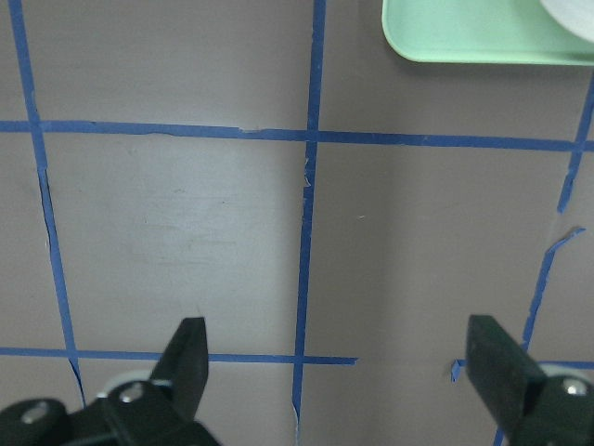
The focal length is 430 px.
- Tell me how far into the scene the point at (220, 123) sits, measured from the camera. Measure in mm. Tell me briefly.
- About 374 mm from the camera.
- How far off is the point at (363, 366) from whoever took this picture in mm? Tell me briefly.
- Estimated at 465 mm.
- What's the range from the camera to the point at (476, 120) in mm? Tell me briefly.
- That's 377 mm.
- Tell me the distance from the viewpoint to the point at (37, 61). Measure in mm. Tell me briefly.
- It's 355 mm away.
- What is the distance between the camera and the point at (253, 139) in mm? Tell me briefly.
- Approximately 379 mm.
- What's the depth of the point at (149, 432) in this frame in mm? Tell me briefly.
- Somewhere near 82 mm.
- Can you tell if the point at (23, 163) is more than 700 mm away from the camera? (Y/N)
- N.
